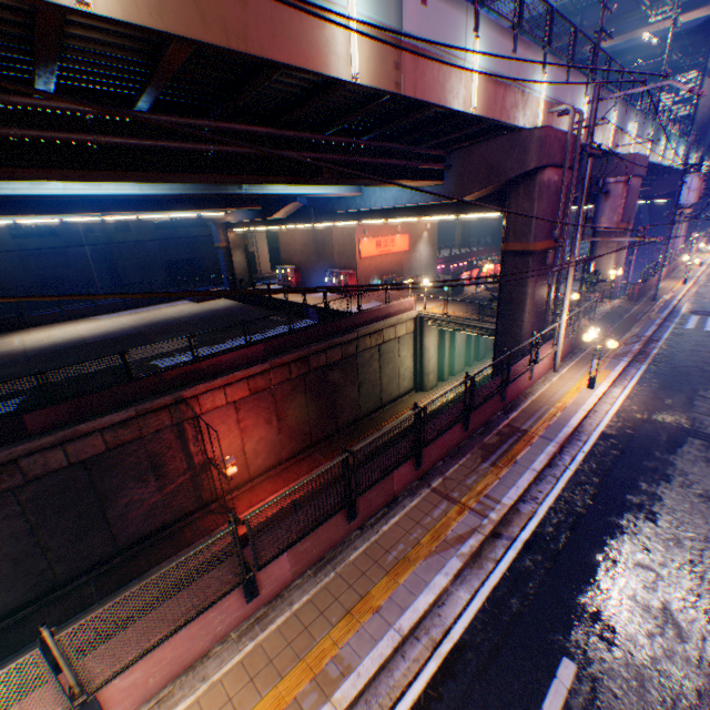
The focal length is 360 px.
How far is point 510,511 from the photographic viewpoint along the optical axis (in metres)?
8.37

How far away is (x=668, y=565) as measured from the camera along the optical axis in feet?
22.7

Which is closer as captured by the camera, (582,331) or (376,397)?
(582,331)

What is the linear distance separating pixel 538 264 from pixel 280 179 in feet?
37.3

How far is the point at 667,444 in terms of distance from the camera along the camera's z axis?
10352mm

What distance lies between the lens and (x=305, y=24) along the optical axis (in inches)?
272

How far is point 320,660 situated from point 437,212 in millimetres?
18553

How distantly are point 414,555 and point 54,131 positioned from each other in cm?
1115

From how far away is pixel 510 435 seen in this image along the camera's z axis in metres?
10.9

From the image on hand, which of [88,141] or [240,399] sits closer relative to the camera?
[88,141]

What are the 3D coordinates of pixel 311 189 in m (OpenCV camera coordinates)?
(-2.20, -8.34, 17.84)

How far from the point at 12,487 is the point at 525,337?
812 inches

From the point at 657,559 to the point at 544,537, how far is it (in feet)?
6.61

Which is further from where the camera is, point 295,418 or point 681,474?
point 295,418

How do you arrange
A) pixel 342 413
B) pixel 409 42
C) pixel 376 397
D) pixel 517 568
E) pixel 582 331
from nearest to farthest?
pixel 517 568 < pixel 409 42 < pixel 582 331 < pixel 342 413 < pixel 376 397

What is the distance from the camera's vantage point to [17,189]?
10.8 meters

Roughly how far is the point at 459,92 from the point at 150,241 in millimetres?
41394

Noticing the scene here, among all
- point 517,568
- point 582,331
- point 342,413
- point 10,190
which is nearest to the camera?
point 517,568

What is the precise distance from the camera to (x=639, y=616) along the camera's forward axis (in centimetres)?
611

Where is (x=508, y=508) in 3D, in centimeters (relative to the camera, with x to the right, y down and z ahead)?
(359, 359, 830)

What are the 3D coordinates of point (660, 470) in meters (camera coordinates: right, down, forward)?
(8.05, 3.05, 9.35)

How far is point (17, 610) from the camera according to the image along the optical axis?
503 inches

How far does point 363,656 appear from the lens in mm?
5629
